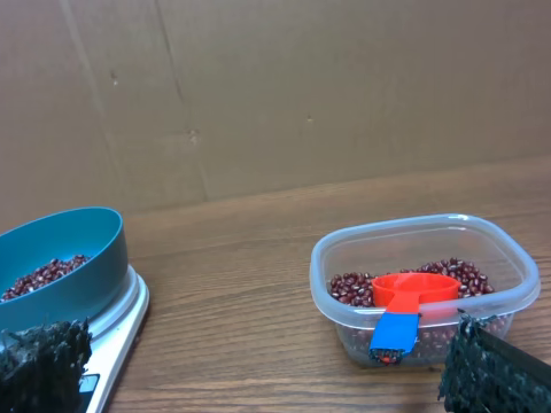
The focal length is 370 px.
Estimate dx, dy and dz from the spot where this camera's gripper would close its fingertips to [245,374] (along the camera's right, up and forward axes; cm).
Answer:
(-2.4, -10.6, 21.4)

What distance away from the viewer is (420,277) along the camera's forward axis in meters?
0.296

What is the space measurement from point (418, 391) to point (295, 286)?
161 mm

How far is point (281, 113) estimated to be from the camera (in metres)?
0.581

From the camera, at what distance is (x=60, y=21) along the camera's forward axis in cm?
53.8

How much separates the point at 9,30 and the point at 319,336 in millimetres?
617

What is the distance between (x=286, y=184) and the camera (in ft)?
2.070

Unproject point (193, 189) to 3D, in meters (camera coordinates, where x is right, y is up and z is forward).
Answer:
(-0.142, 0.029, 0.644)

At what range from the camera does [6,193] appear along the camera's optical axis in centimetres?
66.3

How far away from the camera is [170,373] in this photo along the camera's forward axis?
0.323 metres

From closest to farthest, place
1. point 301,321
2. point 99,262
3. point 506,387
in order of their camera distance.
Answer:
point 506,387
point 99,262
point 301,321

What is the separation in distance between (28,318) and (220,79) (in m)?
0.408

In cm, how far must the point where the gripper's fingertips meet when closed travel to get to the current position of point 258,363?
24.3

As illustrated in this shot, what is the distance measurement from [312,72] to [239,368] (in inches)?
16.59

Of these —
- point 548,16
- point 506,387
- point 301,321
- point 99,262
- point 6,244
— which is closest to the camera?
point 506,387

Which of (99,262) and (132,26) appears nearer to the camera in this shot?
(99,262)

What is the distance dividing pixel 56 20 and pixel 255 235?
1.414ft

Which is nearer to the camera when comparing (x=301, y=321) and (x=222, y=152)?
(x=301, y=321)

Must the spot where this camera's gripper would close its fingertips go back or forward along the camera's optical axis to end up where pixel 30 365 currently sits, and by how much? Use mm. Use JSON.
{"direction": "back", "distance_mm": 22}

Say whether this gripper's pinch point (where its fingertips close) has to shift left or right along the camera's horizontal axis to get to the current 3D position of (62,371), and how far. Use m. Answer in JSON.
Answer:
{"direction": "left", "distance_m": 0.048}

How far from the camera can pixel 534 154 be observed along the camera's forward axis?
58.7 centimetres

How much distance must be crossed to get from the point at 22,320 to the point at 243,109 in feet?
1.337

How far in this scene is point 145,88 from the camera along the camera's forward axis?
575 millimetres

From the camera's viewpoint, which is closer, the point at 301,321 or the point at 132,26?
the point at 301,321

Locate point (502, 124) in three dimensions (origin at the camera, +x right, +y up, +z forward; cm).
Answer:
(34.8, 12.6, 57.1)

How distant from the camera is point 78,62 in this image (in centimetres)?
56.2

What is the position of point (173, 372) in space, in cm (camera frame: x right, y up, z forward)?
(-8.9, -14.5, 32.4)
